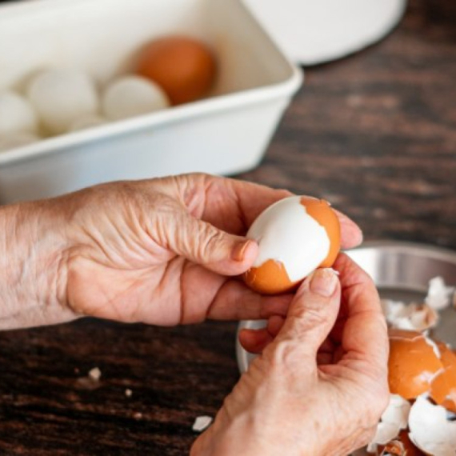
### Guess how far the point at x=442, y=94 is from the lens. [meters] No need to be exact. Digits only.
0.89

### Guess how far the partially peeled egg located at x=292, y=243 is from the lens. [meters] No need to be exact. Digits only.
0.61

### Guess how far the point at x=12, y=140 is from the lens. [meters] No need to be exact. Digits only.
0.76

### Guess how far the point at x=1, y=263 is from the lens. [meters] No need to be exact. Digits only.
0.65

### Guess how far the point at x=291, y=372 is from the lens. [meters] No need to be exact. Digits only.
0.57

